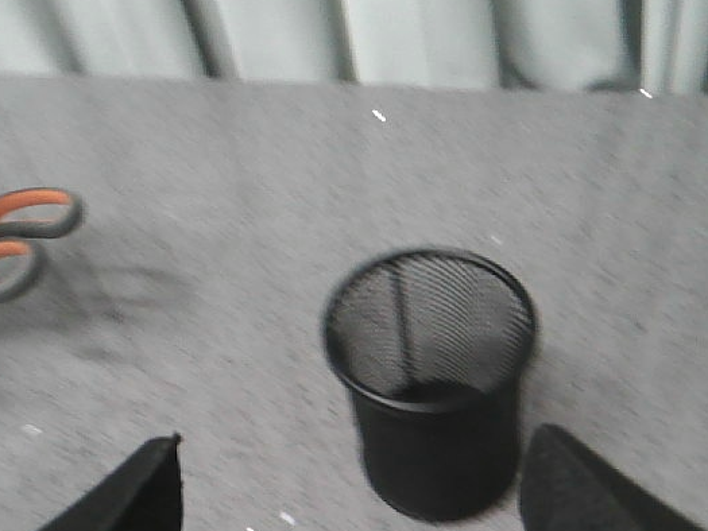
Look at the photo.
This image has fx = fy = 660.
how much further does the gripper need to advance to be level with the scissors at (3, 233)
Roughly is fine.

about 26 centimeters

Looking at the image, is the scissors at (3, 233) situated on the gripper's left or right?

left

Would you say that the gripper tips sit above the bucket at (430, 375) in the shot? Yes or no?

no

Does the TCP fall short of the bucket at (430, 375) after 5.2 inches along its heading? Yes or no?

yes

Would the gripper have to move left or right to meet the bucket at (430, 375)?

right

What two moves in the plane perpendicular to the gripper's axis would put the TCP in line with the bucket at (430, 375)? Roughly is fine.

right 4 centimeters and down 9 centimeters

